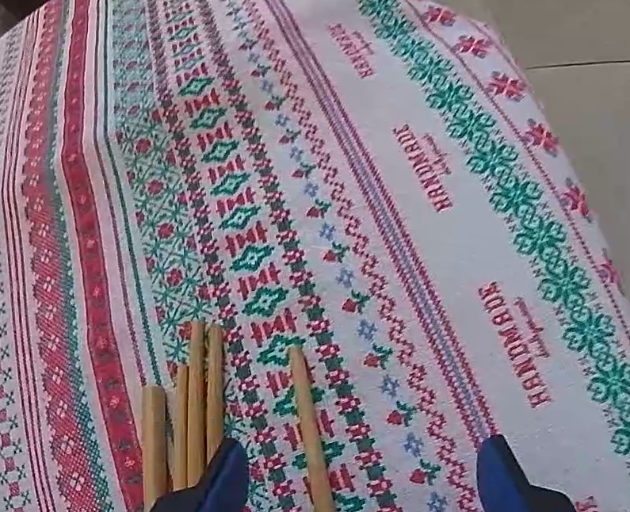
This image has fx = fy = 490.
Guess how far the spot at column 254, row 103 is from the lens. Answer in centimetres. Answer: 20.1 cm
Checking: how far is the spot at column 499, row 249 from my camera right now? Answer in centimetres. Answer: 14.9 cm
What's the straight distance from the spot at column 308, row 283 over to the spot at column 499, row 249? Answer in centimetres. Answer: 6.3 cm
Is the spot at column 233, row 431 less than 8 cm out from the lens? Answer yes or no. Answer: no
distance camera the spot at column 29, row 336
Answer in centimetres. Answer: 19.1 cm
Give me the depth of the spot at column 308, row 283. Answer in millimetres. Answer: 162 mm
